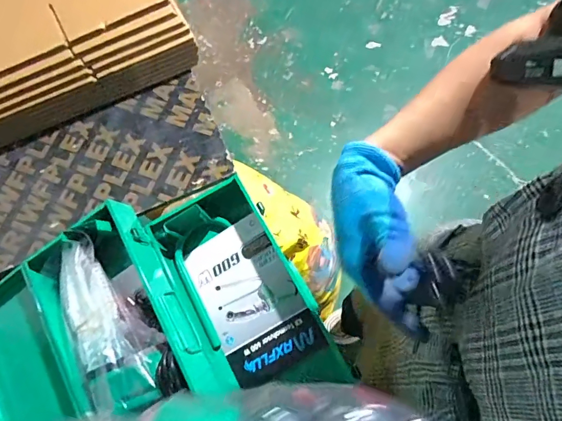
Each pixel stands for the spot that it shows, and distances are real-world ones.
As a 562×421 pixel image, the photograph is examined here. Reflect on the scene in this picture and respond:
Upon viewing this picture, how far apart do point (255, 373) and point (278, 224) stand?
35.8cm

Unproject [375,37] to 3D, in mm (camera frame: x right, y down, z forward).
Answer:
(368, -676, 1533)

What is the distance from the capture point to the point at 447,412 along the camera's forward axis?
35.2 centimetres

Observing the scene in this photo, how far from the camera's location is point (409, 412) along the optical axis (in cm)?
22.4

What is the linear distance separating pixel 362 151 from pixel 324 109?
123.3cm

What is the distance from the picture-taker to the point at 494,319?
0.240 meters

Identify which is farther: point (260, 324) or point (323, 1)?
point (323, 1)

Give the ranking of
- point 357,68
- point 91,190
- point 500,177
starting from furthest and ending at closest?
1. point 357,68
2. point 500,177
3. point 91,190

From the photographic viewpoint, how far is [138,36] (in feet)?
1.938

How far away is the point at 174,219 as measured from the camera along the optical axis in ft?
1.810

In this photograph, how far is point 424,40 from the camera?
1.528 meters

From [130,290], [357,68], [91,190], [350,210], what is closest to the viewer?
[350,210]

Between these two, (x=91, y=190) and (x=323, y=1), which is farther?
(x=323, y=1)

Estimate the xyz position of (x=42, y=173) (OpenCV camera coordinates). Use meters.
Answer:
(-0.362, -0.056, 0.592)

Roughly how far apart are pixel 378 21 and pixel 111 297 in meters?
1.487

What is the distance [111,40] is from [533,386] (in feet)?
2.097

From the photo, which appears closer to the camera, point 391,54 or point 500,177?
point 500,177

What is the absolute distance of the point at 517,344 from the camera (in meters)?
0.218

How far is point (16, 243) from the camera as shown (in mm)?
557

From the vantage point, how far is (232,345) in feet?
1.784

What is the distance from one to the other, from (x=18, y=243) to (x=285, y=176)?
963 mm

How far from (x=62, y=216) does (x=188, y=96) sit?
263 mm

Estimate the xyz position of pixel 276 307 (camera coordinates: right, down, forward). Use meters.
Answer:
(-0.006, 0.134, 0.541)
